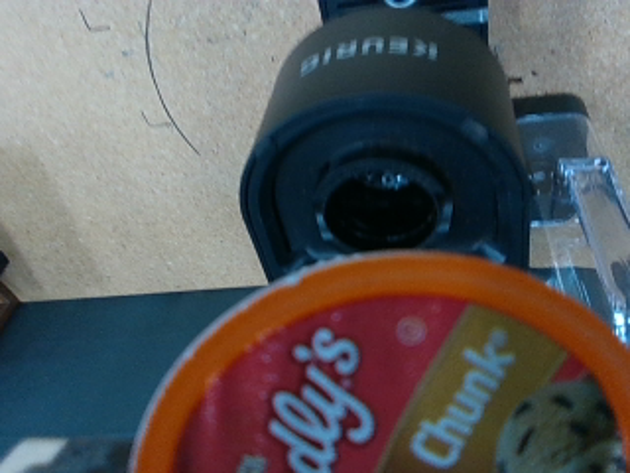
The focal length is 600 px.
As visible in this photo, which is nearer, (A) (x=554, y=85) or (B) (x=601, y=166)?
(B) (x=601, y=166)

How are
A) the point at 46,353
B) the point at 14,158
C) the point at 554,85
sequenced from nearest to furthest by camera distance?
the point at 554,85
the point at 14,158
the point at 46,353

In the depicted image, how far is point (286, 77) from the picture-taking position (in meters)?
0.258

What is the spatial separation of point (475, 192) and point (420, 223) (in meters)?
0.034

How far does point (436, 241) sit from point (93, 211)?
1.646 ft

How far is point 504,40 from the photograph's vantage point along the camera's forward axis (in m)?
0.474

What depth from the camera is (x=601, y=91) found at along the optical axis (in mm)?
493

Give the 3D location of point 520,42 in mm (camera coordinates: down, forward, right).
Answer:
(-151, 473, 153)

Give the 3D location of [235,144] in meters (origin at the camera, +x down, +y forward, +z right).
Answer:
(-0.087, 0.576, -0.086)

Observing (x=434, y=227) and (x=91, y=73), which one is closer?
(x=434, y=227)

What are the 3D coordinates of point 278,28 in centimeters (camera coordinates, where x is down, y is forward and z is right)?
(-16.7, 49.0, -3.8)

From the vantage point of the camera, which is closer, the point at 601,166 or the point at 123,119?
the point at 601,166

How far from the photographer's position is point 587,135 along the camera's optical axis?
470 millimetres

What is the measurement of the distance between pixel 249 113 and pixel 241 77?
0.035 meters

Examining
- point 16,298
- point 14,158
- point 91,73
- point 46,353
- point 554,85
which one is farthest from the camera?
point 16,298

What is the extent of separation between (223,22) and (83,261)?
369 millimetres

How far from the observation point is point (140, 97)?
552 millimetres

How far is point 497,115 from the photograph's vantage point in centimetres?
23.0

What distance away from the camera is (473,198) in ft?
0.820

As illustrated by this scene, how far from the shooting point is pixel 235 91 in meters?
0.536

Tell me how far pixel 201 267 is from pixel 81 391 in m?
0.185

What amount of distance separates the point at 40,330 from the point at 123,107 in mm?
344

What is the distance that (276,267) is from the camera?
279 millimetres
